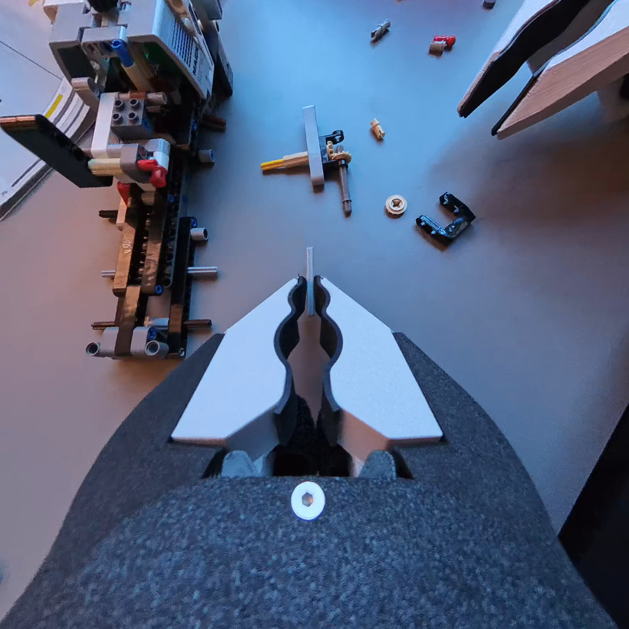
Distance of point (42, 334) from the lens? In cm, please. Tell me briefly.
16.5 cm from the camera.
Tell me the distance from the viewpoint to point (150, 552). In cm, please. Tell me briefly.
Its depth is about 4.4 cm.
What is the direct line distance between point (138, 167) and point (150, 552)? In cm, please. Tell me briefly.
Roughly 15.2 cm.
Checking: how far is point (391, 268) from my camera right now? In cm, please. Tell me briefly.
It's 16.1 cm away.
Please compute the straight-line distance between point (310, 363) and point (305, 173). In cm, please. Tell me briefly.
About 12.1 cm.
